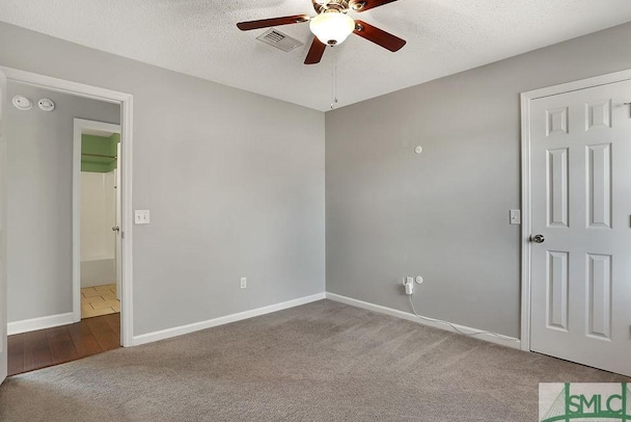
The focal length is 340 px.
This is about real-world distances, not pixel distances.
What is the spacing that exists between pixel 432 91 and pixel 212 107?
7.23 ft

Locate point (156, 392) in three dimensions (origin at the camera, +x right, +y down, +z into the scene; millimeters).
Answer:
(-1019, 1159, 2173)

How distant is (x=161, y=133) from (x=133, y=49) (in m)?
0.69

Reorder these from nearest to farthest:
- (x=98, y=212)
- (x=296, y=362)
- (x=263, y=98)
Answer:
(x=296, y=362)
(x=263, y=98)
(x=98, y=212)

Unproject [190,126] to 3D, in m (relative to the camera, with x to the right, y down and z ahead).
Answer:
(-1.19, -0.81, 3.22)

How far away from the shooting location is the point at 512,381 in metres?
2.27

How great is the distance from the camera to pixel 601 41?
7.76ft

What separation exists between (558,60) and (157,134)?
335cm

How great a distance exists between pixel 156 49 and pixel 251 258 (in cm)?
215

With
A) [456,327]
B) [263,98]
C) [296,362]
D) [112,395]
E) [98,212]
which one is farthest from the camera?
[98,212]

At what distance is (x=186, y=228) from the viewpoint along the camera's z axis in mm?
3207

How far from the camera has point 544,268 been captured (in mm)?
2649

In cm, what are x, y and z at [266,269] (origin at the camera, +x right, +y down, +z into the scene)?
(-56, 67, 383)

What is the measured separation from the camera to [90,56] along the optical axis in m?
2.67

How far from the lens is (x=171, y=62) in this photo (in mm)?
2932

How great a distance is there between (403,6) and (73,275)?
3.90 m

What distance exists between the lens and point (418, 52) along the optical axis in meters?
2.71

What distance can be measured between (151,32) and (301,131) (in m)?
2.03

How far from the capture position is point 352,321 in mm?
3519

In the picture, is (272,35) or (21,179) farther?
(21,179)

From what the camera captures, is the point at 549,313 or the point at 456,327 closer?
the point at 549,313

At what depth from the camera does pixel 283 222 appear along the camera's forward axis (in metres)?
4.00

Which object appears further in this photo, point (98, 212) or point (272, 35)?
point (98, 212)
